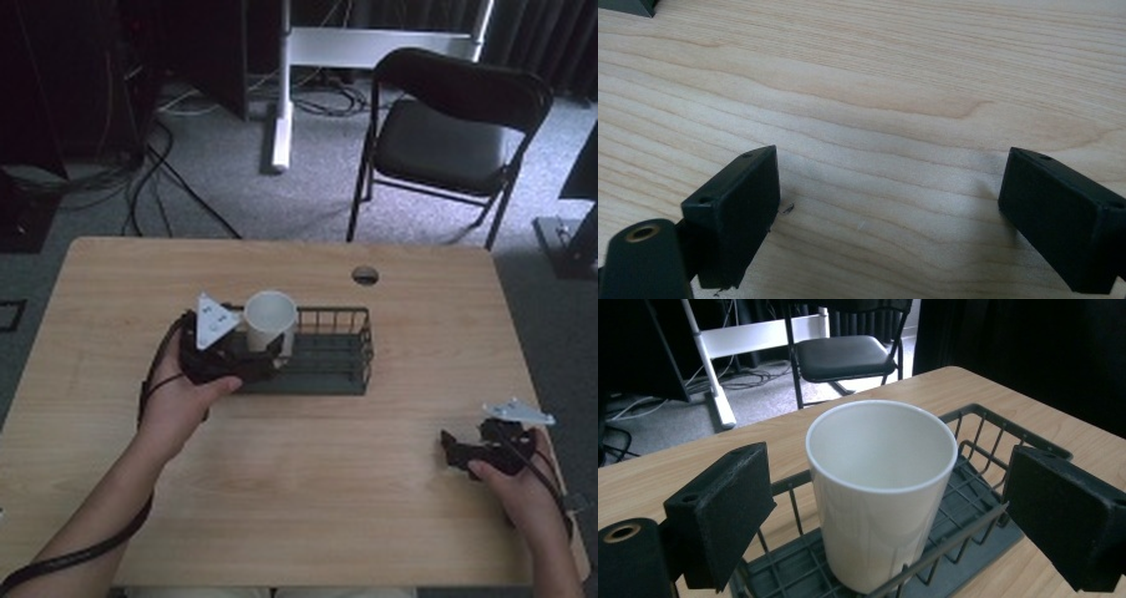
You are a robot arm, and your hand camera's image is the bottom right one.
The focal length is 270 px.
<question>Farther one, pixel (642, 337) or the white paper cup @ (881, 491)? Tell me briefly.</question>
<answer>That would be pixel (642, 337).</answer>
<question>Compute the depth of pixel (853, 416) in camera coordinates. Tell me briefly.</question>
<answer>Close to 159 mm.</answer>
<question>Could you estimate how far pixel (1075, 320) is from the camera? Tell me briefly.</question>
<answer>I'd estimate 1008 mm.</answer>
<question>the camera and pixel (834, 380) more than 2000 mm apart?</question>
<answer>No.</answer>
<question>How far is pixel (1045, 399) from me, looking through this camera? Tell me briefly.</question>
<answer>About 1154 mm from the camera.</answer>
